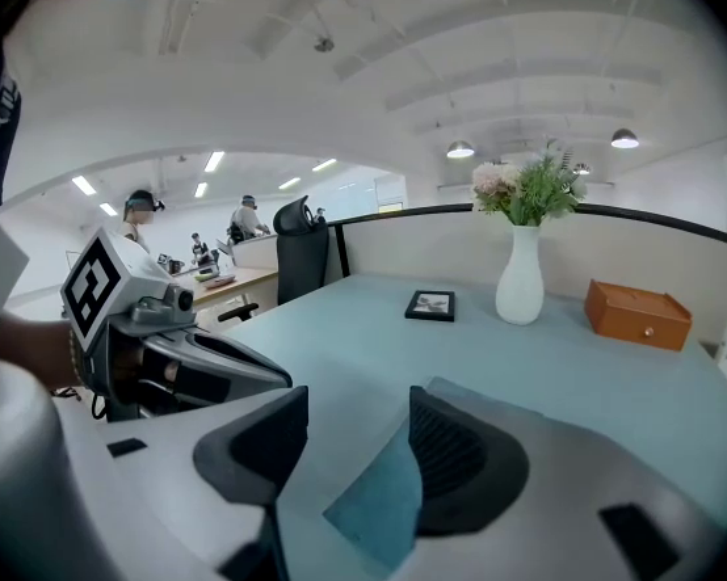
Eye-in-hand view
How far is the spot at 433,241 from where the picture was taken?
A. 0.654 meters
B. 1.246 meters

A. 0.654 meters

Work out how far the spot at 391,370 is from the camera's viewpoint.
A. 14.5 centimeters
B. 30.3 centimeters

B. 30.3 centimeters

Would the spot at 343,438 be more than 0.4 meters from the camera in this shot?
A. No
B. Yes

A. No

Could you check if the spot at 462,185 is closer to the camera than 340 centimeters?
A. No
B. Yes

A. No

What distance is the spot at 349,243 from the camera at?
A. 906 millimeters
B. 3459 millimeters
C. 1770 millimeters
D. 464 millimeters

A. 906 millimeters

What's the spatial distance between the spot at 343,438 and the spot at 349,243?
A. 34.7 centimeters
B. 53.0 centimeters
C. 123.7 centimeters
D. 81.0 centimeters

D. 81.0 centimeters

